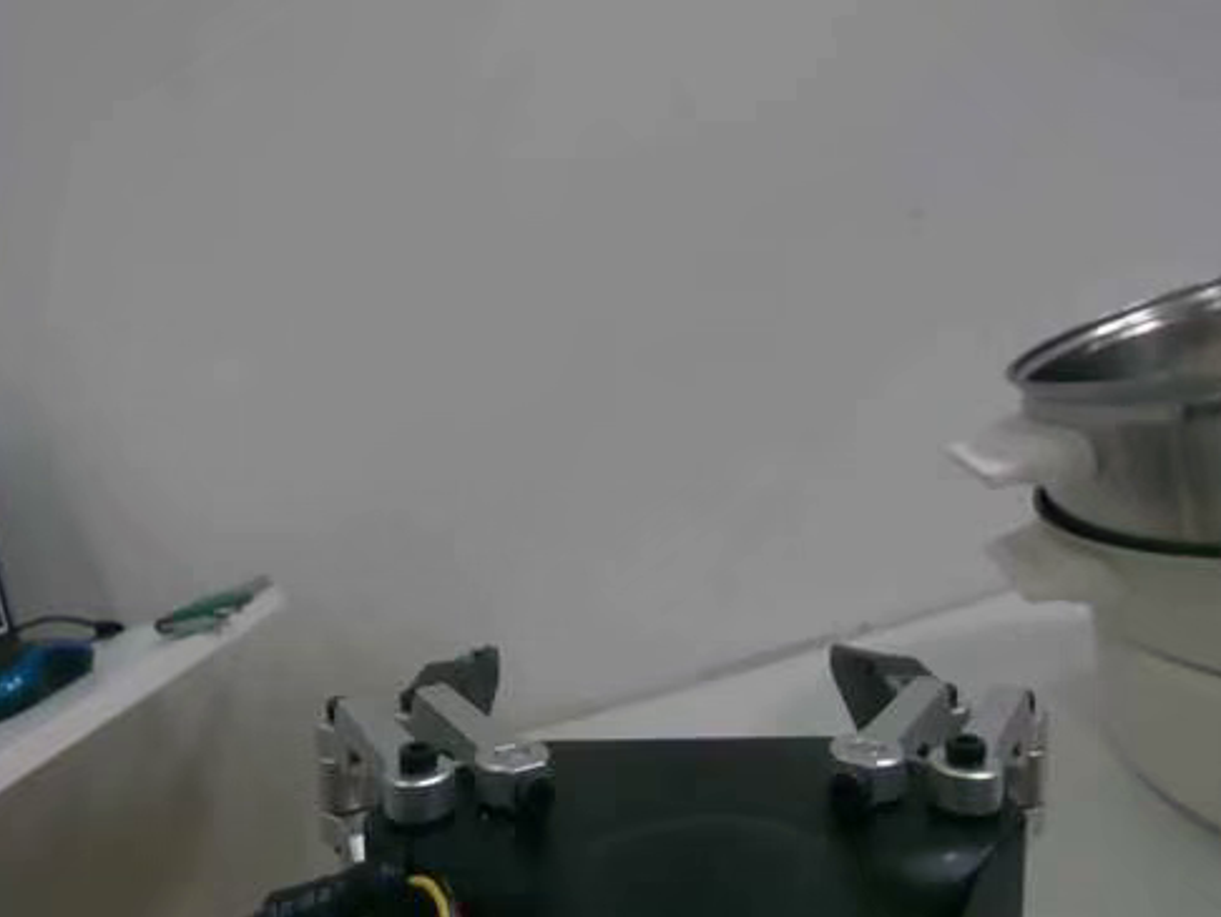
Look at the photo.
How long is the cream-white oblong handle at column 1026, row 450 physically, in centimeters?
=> Probably 6.7 centimeters.
